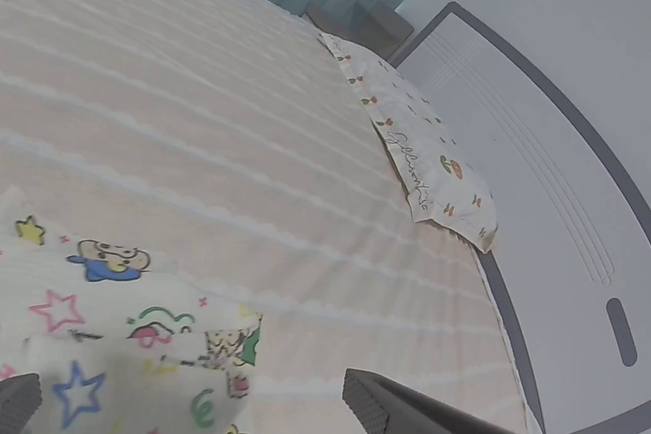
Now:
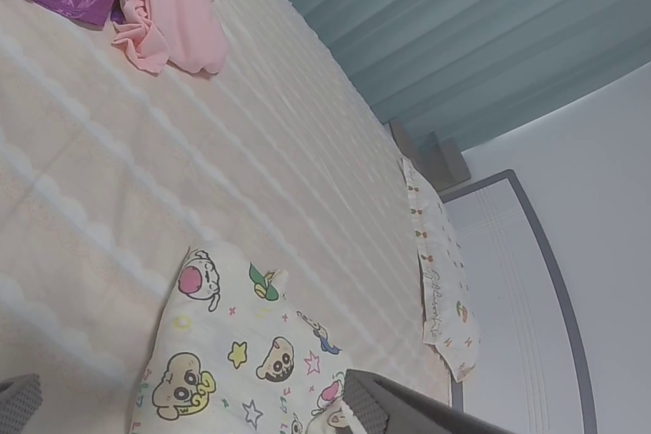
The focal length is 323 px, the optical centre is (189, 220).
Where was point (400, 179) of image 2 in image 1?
[324, 53]
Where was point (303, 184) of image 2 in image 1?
[107, 78]
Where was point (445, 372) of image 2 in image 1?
[464, 247]
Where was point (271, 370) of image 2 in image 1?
out of view
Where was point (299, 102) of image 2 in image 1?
[117, 4]
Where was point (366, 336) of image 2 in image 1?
[288, 240]
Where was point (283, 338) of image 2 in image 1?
out of view
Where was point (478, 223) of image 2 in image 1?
[440, 71]
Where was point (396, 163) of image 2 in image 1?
[316, 41]
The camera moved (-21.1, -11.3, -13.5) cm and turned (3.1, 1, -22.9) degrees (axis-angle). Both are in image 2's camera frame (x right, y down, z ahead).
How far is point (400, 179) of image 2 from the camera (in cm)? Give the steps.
Same point in image 1: (324, 53)
Lens distortion: too large to triangulate
Estimated depth ≈ 104.1 cm
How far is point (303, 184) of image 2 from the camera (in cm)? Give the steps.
Same point in image 1: (107, 78)
Lens distortion: too large to triangulate
Estimated depth ≈ 49.1 cm
